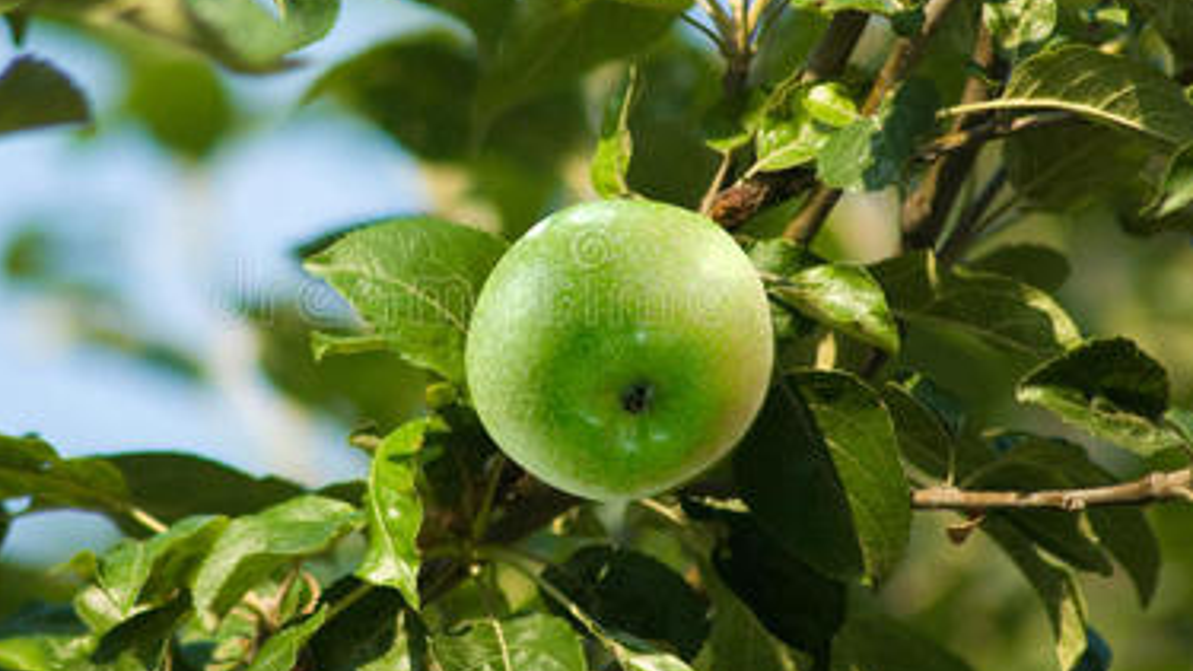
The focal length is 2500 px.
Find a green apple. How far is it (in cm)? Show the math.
Pixel: (618, 348)
Opposite edges: (488, 430), (752, 268)
Apparent span = √((752 - 488)² + (430 - 268)²) = 310 px
Physical span ≈ 6.8 cm
Distance = focal length · physical span / apparent span = 2500 · 6.8 / 310 = 54.8 cm
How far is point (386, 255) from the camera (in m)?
0.572
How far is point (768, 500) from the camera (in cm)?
57.3
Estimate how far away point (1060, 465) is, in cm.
60.9
